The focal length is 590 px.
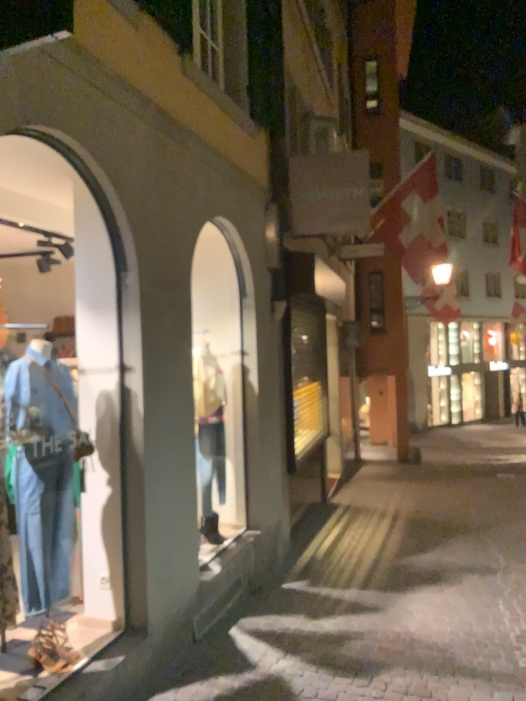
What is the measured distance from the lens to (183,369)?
12.0ft

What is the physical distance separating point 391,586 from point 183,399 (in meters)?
2.52

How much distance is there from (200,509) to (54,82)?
2.80 metres

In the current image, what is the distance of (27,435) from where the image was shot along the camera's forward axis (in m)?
2.74

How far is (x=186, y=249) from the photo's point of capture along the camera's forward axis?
3.89 meters

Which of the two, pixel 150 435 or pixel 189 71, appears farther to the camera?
pixel 189 71

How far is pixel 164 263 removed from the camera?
11.7ft

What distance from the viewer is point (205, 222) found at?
438cm

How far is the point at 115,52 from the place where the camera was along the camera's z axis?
314 centimetres

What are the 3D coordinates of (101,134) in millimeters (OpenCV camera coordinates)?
(-823, -1071, 3039)

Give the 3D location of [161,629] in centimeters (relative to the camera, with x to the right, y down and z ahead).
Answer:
(-58, 166, 343)

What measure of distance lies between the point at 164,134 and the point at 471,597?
4.10m

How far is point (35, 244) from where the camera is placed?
13.7ft

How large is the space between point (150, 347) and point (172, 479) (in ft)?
2.69

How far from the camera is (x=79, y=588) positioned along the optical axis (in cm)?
340

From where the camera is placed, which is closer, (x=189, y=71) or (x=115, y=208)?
(x=115, y=208)

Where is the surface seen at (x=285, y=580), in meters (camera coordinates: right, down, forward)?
(0.19, 1.95, 4.85)

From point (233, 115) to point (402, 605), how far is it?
4.09 m

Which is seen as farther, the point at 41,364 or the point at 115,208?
the point at 115,208

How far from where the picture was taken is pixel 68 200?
376cm

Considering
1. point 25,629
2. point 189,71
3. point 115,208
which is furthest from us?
point 189,71

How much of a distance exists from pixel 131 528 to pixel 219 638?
1.09 m

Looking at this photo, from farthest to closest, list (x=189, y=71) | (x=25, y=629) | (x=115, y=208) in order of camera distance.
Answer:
(x=189, y=71) > (x=115, y=208) > (x=25, y=629)
